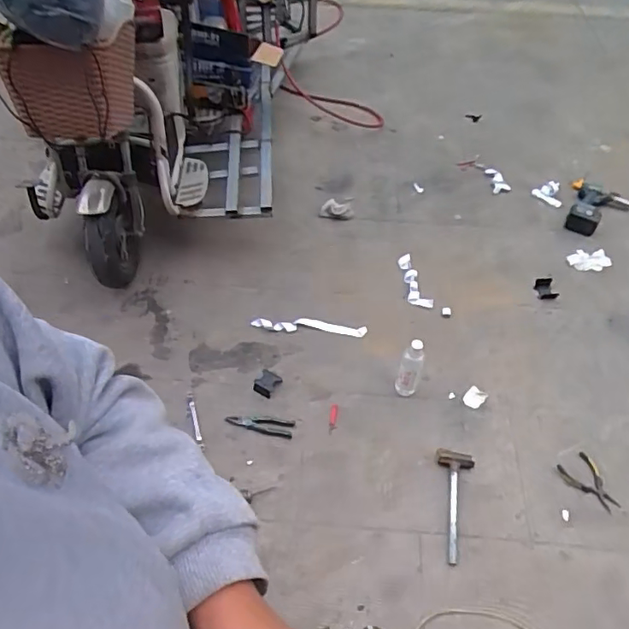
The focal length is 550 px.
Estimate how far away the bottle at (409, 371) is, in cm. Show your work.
Opposite edges: (418, 339), (402, 397)
Physical size across the view ≈ 16.4 cm
Size in pixels = √((418 - 402)² + (397 - 339)²) = 60 px
Distance = focal length · physical size / size in pixels = 550 · 16.4 / 60 = 150.3 cm
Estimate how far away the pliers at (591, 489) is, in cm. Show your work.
Opposite edges: (578, 455), (610, 509)
Physical size across the view ≈ 16.3 cm
Size in pixels = √((610 - 578)² + (509 - 455)²) = 63 px
Distance = focal length · physical size / size in pixels = 550 · 16.3 / 63 = 142.3 cm
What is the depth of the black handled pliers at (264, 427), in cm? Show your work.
Opposite edges: (225, 418), (292, 430)
Physical size across the view ≈ 19.1 cm
Size in pixels = √((292 - 225)² + (430 - 418)²) = 68 px
Distance = focal length · physical size / size in pixels = 550 · 19.1 / 68 = 154.5 cm
